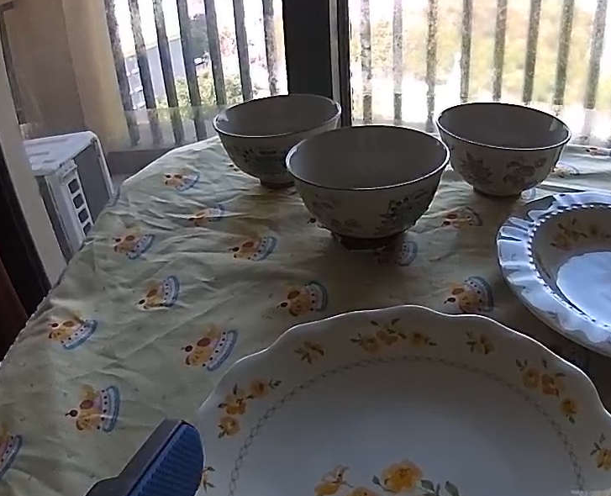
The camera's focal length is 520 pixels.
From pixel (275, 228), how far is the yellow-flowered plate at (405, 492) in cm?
26.8

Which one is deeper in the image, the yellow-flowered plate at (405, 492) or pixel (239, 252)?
pixel (239, 252)

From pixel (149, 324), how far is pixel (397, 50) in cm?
58.1

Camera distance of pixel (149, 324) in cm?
36.2

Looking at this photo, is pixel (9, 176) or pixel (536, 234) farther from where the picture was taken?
pixel (9, 176)

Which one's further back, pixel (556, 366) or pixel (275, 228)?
pixel (275, 228)

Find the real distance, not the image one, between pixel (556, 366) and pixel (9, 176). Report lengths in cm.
119.2

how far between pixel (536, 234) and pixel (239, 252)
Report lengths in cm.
23.4

